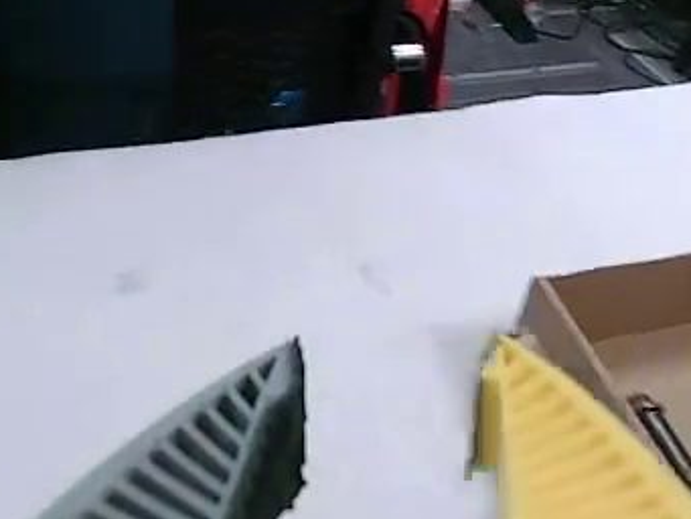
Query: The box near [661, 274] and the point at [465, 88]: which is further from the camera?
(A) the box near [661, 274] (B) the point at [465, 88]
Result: (B) the point at [465, 88]
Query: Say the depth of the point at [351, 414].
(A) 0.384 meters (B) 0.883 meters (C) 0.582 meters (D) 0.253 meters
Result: (A) 0.384 meters
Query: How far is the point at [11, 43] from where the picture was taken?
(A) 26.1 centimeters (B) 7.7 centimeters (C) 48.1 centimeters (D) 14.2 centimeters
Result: (C) 48.1 centimeters
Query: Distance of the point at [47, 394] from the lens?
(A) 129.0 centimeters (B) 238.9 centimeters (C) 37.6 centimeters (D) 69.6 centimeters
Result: (C) 37.6 centimeters
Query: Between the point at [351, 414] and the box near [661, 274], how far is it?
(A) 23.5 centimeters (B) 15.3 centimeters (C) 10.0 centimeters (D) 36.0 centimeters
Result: (B) 15.3 centimeters
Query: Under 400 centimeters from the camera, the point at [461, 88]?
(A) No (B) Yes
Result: (B) Yes
